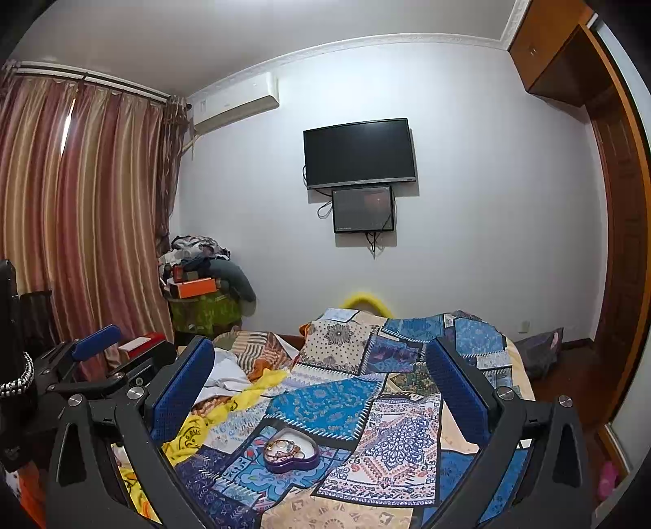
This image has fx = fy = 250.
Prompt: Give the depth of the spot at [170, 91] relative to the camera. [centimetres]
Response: I'd say 168.1 centimetres.

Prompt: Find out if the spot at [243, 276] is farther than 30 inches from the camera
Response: Yep

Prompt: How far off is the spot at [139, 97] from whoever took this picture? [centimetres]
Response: It's about 145.0 centimetres away.

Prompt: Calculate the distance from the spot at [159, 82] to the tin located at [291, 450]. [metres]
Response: About 2.718 metres.

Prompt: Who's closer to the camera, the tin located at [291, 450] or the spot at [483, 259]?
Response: Looks like the tin located at [291, 450].

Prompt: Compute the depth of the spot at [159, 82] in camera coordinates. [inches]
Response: Somewhere near 58.1 inches.

